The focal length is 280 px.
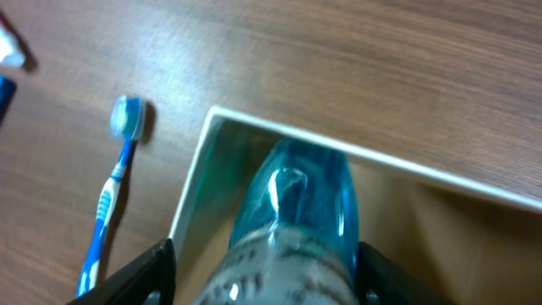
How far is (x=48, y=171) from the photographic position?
0.781ft

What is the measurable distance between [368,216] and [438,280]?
6.6cm

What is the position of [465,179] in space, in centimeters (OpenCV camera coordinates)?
(14.0, 2.0, 19.4)

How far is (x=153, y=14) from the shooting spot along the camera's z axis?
0.753ft

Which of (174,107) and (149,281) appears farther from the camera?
(174,107)

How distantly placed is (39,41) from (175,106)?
0.144 metres

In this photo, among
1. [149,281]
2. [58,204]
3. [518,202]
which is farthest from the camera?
[58,204]

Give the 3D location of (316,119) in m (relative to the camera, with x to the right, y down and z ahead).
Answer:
(0.037, -0.025, 0.210)

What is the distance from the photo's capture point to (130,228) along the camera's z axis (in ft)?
0.744

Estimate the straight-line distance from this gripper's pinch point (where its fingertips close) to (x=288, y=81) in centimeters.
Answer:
14.9

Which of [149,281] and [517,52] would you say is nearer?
[149,281]

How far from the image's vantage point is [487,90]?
0.641 ft

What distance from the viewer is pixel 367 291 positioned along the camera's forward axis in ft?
0.266

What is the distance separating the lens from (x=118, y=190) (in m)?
0.229

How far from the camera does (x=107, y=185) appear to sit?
0.710ft

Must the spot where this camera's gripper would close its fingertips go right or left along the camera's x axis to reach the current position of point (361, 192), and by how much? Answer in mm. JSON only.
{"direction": "right", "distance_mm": 69}

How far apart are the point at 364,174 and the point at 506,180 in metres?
0.098

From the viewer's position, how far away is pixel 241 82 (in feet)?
0.716

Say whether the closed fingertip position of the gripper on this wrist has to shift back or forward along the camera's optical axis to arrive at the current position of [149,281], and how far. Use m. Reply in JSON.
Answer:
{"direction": "back", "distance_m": 0.021}

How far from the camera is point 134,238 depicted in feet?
0.742

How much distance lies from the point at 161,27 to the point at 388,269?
0.240 metres

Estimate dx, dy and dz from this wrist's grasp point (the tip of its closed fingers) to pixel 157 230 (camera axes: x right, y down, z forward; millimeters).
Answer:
(-91, 30, 129)

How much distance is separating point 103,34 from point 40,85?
7.4cm

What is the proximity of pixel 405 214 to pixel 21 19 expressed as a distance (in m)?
0.364

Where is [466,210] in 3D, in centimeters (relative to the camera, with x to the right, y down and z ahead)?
(14.1, 4.2, 19.4)

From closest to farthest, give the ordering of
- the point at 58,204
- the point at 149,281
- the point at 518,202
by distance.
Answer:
the point at 149,281, the point at 518,202, the point at 58,204

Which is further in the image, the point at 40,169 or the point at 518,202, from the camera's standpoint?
the point at 40,169
